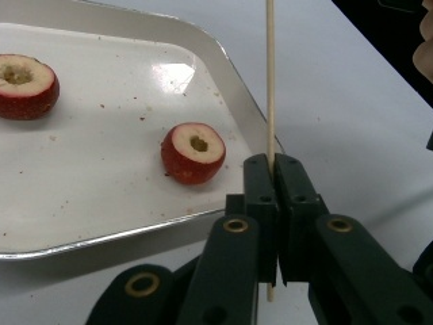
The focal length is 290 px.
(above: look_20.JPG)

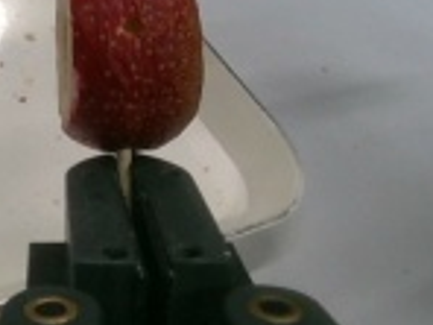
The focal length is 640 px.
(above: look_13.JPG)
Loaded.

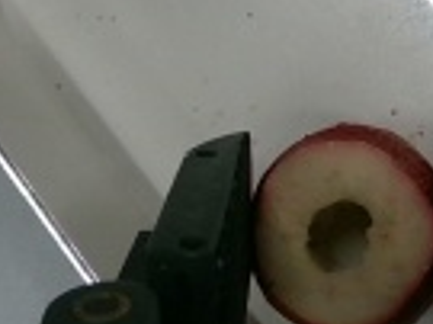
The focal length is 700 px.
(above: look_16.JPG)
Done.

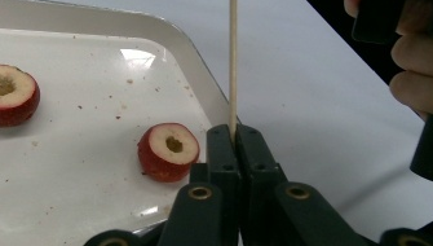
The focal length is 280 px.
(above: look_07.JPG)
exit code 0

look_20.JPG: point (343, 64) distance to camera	33.7 centimetres
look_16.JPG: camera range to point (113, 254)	11.7 centimetres
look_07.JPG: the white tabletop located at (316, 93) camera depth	29.7 centimetres
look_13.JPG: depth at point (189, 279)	7.5 centimetres
